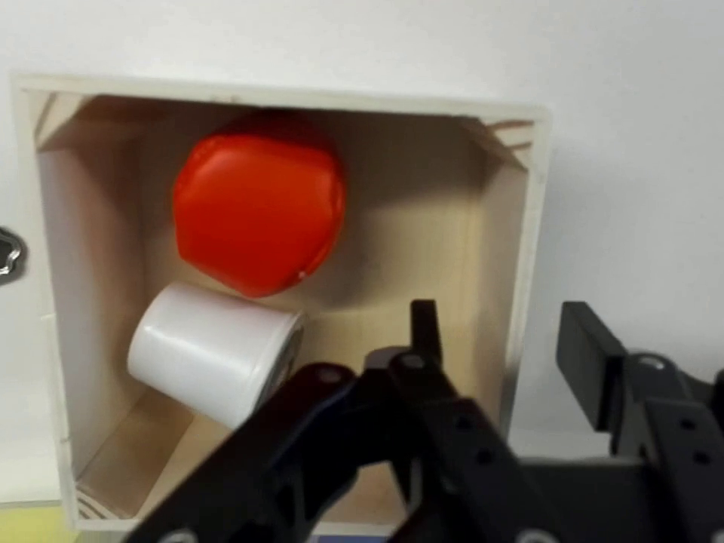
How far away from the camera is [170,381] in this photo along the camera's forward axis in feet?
0.577

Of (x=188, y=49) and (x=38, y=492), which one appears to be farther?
(x=38, y=492)

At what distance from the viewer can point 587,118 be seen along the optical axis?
0.627ft

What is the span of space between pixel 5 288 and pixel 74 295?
69 millimetres

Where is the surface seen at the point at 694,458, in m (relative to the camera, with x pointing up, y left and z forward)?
(-0.030, -0.053, 0.084)

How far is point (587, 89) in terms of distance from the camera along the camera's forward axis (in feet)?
0.619

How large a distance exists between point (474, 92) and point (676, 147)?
0.076 m

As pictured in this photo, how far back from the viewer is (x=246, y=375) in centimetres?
16.6

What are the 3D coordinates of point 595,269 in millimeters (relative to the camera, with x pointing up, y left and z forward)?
(1, -89, 207)

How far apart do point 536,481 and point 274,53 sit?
0.519 ft

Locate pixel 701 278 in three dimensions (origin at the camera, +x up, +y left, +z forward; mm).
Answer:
(-3, -131, 207)

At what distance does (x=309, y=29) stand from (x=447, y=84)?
0.163 ft

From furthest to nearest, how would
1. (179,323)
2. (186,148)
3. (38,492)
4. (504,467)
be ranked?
1. (38,492)
2. (186,148)
3. (179,323)
4. (504,467)

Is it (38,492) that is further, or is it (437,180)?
(38,492)

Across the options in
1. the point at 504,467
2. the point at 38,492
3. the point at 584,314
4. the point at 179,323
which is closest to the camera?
the point at 504,467

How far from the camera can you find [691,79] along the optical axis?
7.34 inches

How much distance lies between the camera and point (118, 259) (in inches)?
7.40

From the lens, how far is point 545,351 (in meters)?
0.217

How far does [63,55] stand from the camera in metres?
0.191

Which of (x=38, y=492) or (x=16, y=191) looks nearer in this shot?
(x=16, y=191)

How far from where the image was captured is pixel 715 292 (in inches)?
8.19

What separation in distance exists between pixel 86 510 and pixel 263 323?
0.256 ft

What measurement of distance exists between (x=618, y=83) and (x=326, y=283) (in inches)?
4.96
